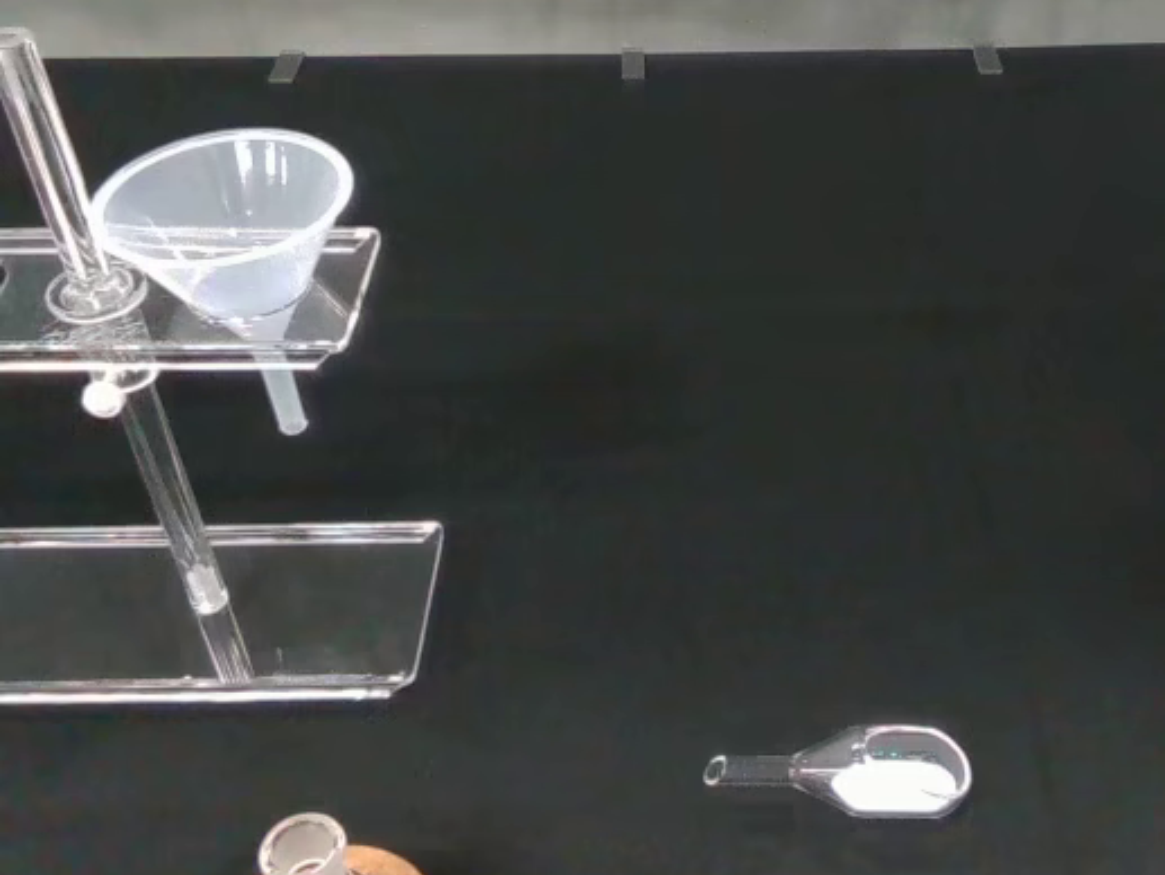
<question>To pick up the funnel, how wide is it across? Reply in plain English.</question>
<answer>0.077 metres, roughly.</answer>
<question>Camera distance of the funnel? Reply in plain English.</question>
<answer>The funnel sits about 0.516 metres away.</answer>
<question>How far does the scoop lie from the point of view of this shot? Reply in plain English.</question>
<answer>I'd estimate 0.560 metres.</answer>
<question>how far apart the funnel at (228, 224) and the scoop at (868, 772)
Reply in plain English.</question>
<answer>0.329 metres</answer>
